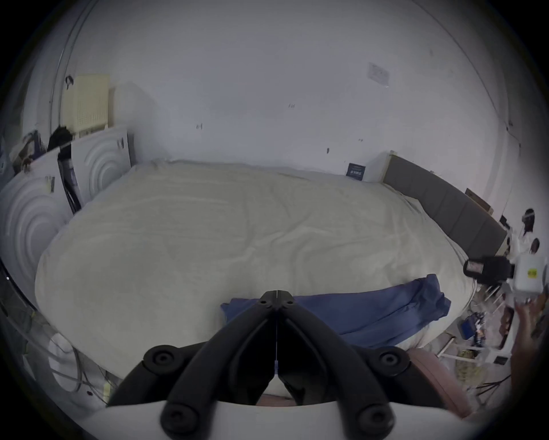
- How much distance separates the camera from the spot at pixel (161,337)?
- The depth is 19.8 centimeters.
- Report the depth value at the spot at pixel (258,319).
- I'd say 7.3 centimeters.
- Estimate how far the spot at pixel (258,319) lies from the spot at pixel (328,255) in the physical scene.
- About 40.8 centimeters apart.
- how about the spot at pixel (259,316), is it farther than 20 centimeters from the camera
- Nope.
